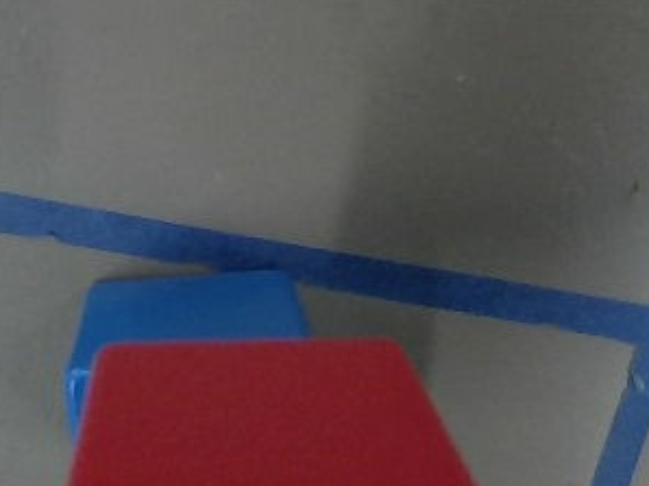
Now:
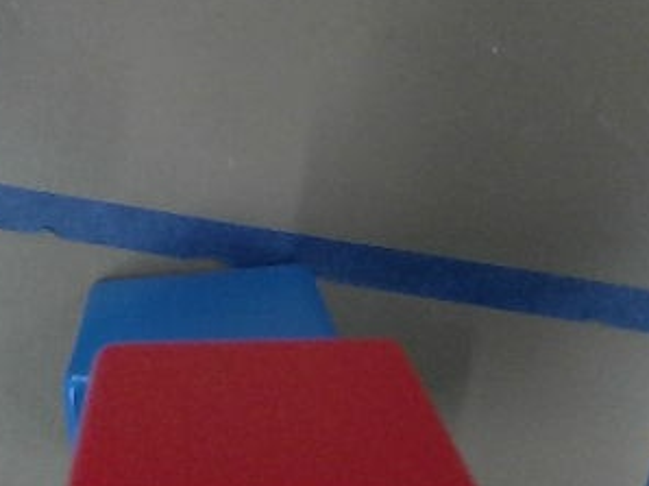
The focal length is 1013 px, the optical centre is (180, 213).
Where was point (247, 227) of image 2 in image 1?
[233, 235]
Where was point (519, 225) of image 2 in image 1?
[480, 236]
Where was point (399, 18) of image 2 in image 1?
[374, 48]
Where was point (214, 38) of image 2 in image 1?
[205, 63]
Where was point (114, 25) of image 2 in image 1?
[114, 49]
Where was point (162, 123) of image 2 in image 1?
[156, 139]
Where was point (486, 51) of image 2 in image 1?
[452, 78]
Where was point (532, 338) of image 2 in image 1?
[491, 340]
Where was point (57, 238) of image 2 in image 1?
[59, 242]
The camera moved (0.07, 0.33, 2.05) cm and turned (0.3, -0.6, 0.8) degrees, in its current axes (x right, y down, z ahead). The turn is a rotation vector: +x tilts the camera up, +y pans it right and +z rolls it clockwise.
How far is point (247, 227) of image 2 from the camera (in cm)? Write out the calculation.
Same point in image 1: (233, 235)
Lens distortion: small
With the camera's turn undone = (233, 235) rotated by (-0.3, 0.6, -0.8) degrees = (244, 240)
Disparity in y = 240 - 227 = 13 px
Pixels from centre = 240 - 213 = 27 px
Depth = (focal length × move down - pixels from centre × move ahead) / disparity = (1013 × 0.33 - 27 × 2.05) / 13 = (334.29 - 55.35) / 13 = 278.94 / 13 = 21.5 cm
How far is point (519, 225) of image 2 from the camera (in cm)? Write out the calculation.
Same point in image 1: (480, 236)
Lens distortion: small
With the camera's turn undone = (480, 236) rotated by (-0.3, 0.6, -0.8) degrees = (492, 237)
Disparity in x = 492 - 519 = -27 px
Pixels from centre = 492 - 180 = 312 px
Depth = (focal length × move right - pixels from centre × move ahead) / disparity = (1013 × 0.07 - 312 × 2.05) / (-27) = (70.91 - 639.6) / (-27) = -568.69 / (-27) = 21.1 cm
